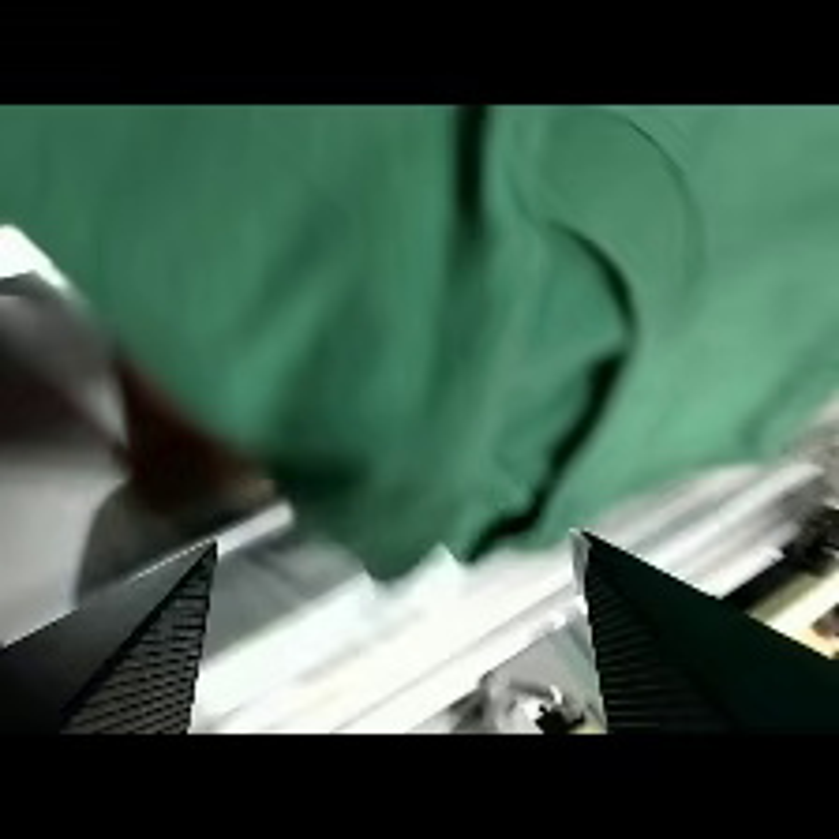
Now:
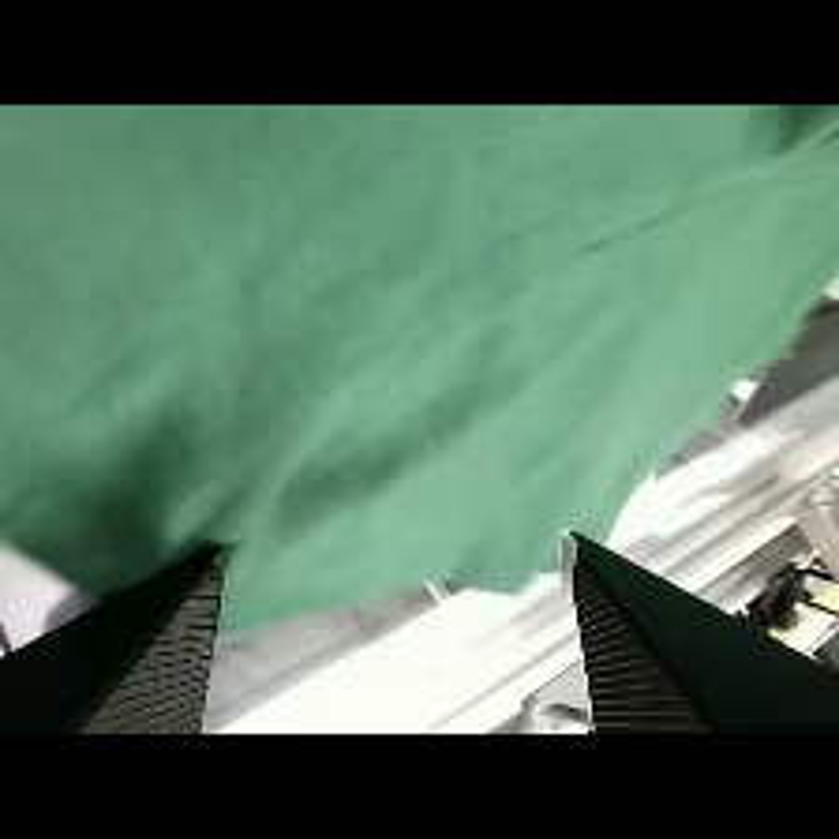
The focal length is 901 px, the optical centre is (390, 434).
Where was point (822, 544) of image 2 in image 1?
out of view
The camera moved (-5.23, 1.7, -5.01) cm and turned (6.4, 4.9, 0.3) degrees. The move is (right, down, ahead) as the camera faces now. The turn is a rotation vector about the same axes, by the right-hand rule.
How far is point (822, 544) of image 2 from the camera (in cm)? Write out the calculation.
Match in image 1: out of view, so can't triangulate
Estimated depth ~ 48.6 cm
